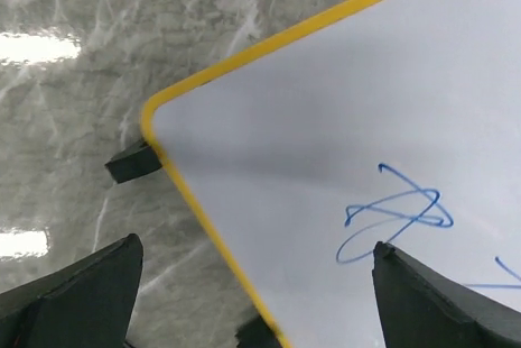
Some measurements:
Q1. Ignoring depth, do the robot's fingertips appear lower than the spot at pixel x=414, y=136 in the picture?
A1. yes

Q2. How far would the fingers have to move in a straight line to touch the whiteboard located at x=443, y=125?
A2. 4.7 in

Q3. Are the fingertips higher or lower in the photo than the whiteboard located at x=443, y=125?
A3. lower

